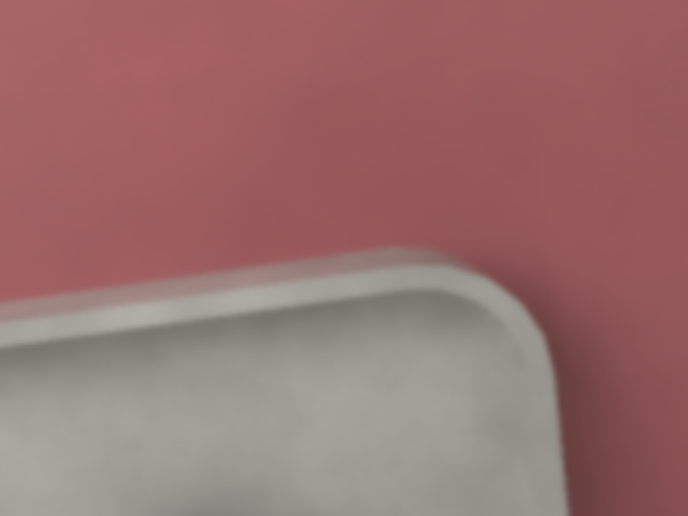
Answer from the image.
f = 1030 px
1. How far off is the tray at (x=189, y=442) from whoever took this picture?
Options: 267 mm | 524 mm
267 mm
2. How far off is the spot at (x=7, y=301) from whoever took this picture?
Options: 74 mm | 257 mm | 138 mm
257 mm
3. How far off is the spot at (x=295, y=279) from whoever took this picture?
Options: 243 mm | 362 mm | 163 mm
243 mm
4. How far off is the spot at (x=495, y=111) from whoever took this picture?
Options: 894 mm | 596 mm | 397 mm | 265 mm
265 mm
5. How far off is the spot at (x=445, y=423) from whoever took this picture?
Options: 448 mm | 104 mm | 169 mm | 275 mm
275 mm
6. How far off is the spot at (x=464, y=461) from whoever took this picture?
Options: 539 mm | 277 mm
277 mm
